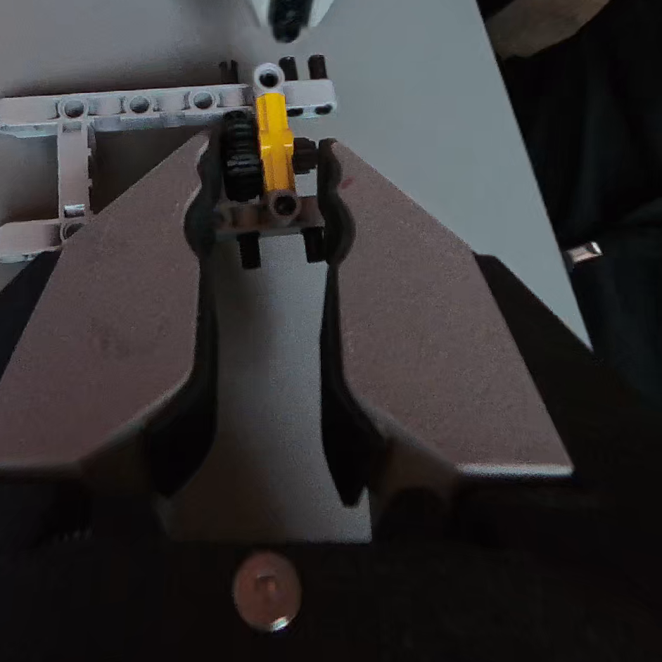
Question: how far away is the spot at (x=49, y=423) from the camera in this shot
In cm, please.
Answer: The spot at (x=49, y=423) appears at a camera distance of 7 cm.

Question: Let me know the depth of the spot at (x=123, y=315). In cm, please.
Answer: The estimated depth of the spot at (x=123, y=315) from the camera is 8 cm.

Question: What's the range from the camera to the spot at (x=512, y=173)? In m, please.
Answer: The distance from the camera to the spot at (x=512, y=173) is 0.25 m.

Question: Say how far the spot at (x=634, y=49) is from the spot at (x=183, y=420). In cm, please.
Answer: The spot at (x=634, y=49) and the spot at (x=183, y=420) are 32 cm apart.

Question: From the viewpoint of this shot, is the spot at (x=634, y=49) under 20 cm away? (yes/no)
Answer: No

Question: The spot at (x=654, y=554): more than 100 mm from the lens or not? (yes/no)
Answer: No

